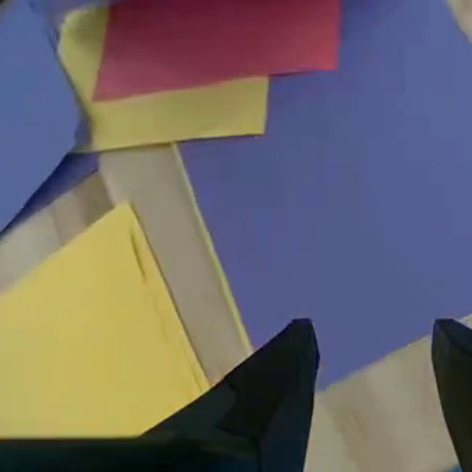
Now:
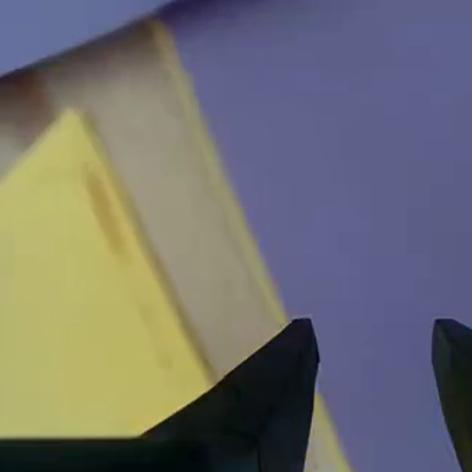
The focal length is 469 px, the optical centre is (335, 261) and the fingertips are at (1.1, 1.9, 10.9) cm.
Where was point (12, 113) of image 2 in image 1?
[85, 203]
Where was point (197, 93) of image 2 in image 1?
[195, 191]
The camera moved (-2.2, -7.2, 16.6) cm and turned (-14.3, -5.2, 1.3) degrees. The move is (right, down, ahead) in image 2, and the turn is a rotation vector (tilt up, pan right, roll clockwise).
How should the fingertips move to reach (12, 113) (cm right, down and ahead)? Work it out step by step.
In image 1: (85, 203)
Lens distortion: small
Without the rotation = (85, 203) rotated by (14.3, 5.2, -1.3) degrees = (121, 89)
Shift in x = 121 - 12 = 109 px
Pixels from centre = 121 - 335 = -214 px
Depth = (focal length * move right - pixels from centre * move ahead) / shift = (469 * (-2.2) - (-214) * 16.6) / 109 = (-1031.8 - (-3552.4)) / 109 = 2520.6 / 109 = 23.1 cm
Right of the camera ≈ -16.2 cm
Down from the camera ≈ -7.4 cm
From the fingertips = (right, down, depth) - fingertips = (-16.2, -7.4, 23.1) - (1.1, 1.9, 10.9) = (-17.3, -9.3, 12.2) cm
Between the fingers? no
